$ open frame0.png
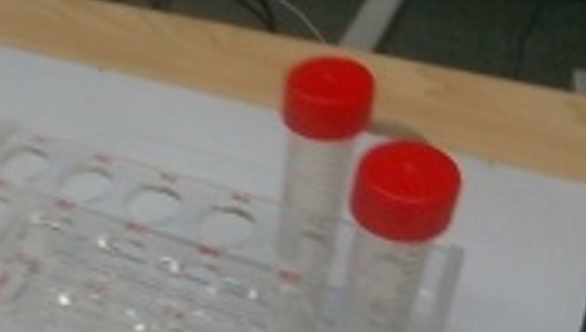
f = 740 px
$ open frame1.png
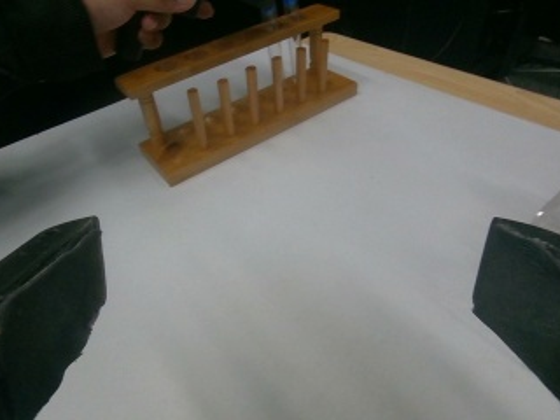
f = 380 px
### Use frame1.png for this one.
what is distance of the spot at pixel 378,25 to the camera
roughly 1492 millimetres

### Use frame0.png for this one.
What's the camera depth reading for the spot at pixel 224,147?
roughly 354 millimetres

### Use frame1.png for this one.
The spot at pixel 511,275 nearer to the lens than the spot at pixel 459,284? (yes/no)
yes

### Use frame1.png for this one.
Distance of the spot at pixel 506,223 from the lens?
roughly 84 millimetres

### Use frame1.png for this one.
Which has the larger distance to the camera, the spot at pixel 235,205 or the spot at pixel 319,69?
the spot at pixel 319,69

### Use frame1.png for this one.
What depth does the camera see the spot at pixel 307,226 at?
roughly 299 millimetres

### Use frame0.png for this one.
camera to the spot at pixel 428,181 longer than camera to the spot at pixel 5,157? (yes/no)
no

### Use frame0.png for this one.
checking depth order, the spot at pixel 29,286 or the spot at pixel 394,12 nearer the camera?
the spot at pixel 29,286

